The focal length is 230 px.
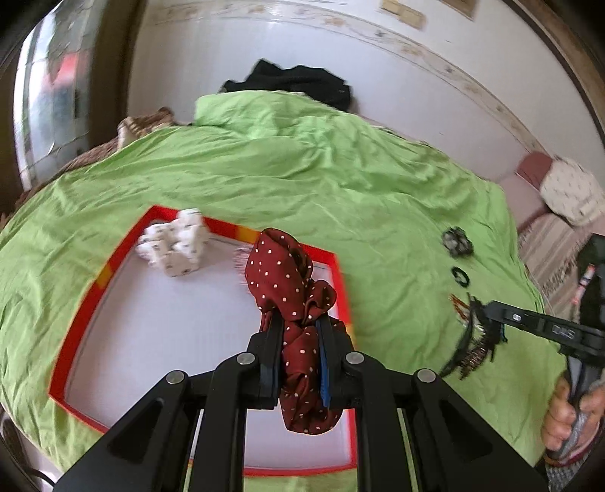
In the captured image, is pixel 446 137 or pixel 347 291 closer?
pixel 347 291

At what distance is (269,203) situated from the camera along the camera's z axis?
0.41 m

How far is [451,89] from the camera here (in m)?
0.60

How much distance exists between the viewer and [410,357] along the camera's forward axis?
25.6 cm

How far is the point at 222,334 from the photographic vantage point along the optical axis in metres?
0.21

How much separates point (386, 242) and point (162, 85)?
110.1cm

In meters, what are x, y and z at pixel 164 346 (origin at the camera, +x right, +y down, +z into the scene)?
(-0.124, 0.085, 0.173)

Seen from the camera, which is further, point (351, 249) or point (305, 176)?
point (305, 176)

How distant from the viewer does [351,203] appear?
0.51m

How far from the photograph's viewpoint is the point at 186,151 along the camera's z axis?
1.414ft

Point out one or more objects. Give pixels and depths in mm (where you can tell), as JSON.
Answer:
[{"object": "red-rimmed white tray", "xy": [90, 291]}, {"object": "green bed cover", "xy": [340, 181], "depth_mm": 561}, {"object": "white scrunchie", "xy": [176, 242], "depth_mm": 234}, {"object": "dark red polka-dot scrunchie", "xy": [293, 302], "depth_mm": 100}]

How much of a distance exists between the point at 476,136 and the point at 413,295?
0.88m

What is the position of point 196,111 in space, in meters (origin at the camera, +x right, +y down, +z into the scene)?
(-0.305, -0.415, 0.540)

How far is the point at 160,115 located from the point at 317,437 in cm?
84.2

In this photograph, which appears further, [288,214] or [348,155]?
[348,155]

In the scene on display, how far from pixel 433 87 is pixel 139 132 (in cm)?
100.5

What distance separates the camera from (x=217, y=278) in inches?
9.89

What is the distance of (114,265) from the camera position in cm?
19.2
